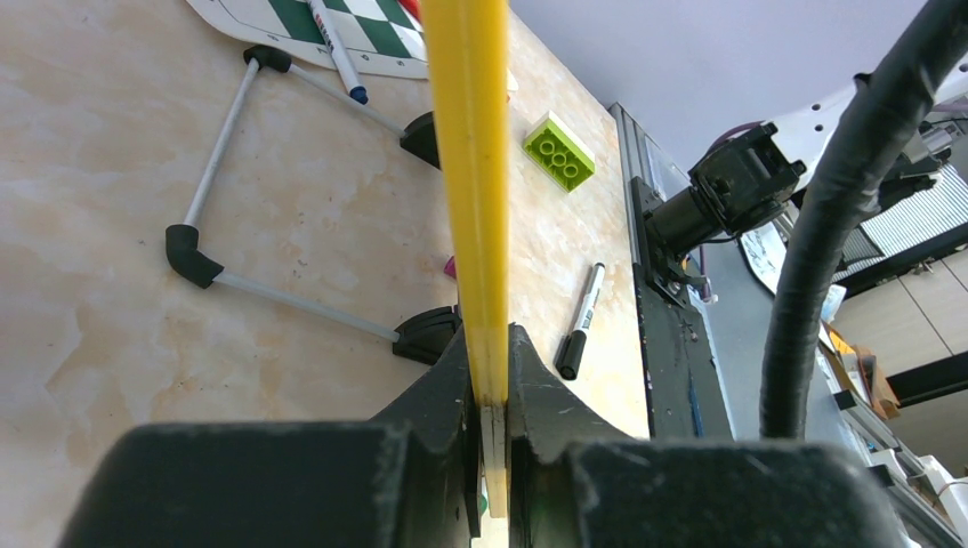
Operator: What's the along-axis gap between the gripper tips and the marker near column 337, row 57? I need it in centimeters. Roughly is fine. Just the number.
Robot: 22
Operator: sideways move needed to align with the lime-green studded brick? I need it in centimeters. Roughly is fine. Just the number. Count right as positive.
Robot: +6
Operator: Please report the left/right offset of the marker near column 337, row 57 from the gripper. I need it in centimeters. Roughly is fine. Just the number. Use signs: + is right.
Robot: -10
Operator: Project the fingertip-to-lime-green studded brick vector onto the approach axis: how long is it? I need it in centimeters. Roughly is fine. Just the number.
Robot: 30
